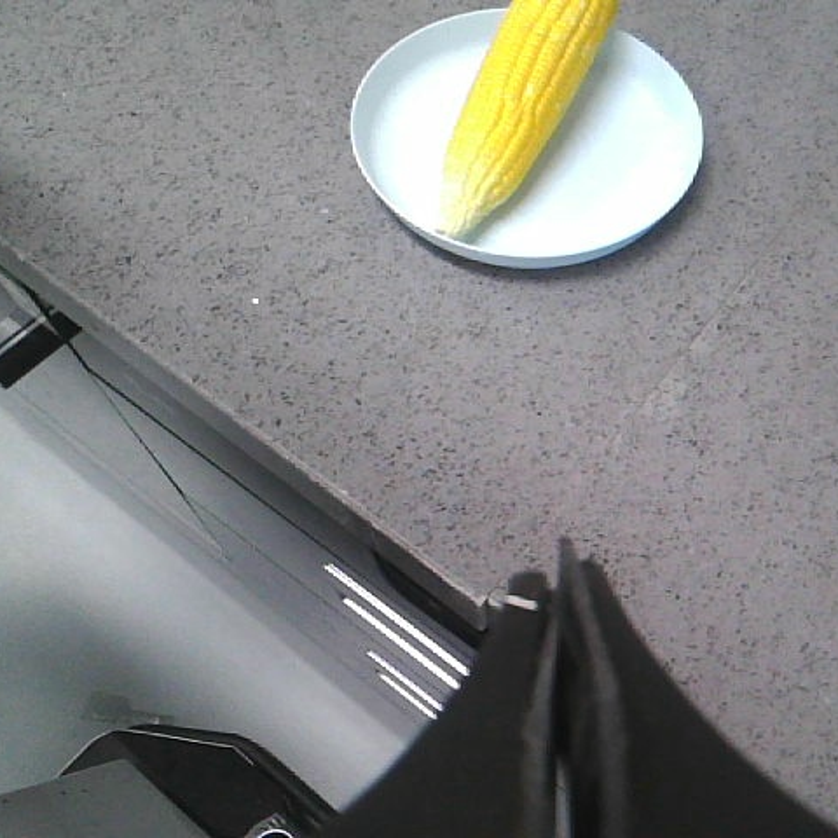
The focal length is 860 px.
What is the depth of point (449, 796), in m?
0.066
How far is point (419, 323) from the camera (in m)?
0.406
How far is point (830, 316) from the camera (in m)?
0.421
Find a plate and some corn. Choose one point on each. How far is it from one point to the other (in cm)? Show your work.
Plate: pixel (624, 156), depth ~ 46.5 cm
Corn: pixel (545, 44), depth ~ 43.0 cm
Gap across the image ~ 6.2 cm
Depth gap = 46.5 - 43.0 = 3.5 cm
Total distance = sqrt(gap across the image**2 + depth gap**2) = sqrt(6.2**2 + 3.5**2) = 7.1 cm
